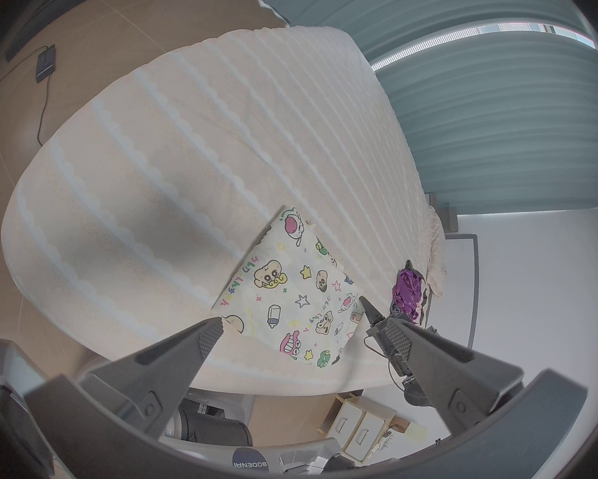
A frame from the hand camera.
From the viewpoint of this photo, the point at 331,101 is 0.42 m away.
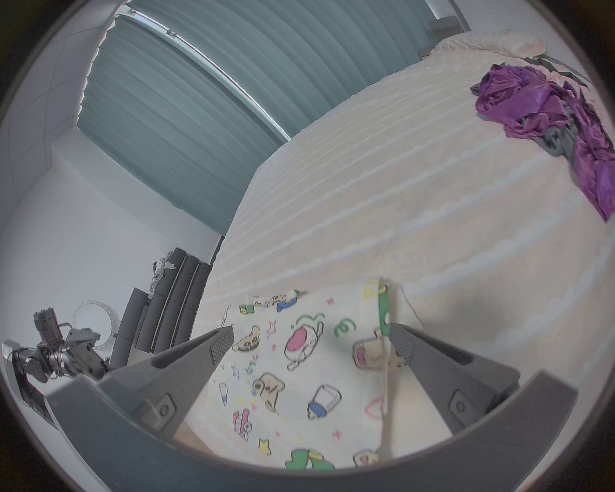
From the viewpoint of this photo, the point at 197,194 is 1.74 m away.
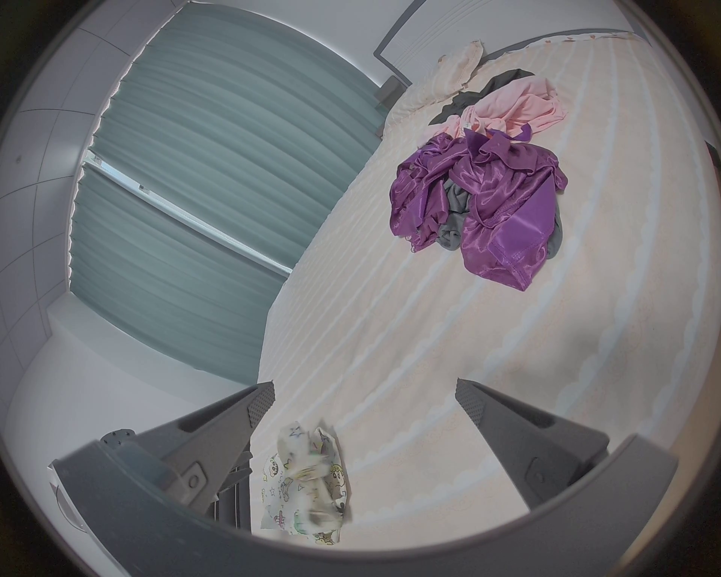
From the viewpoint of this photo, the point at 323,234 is 1.05 m away.
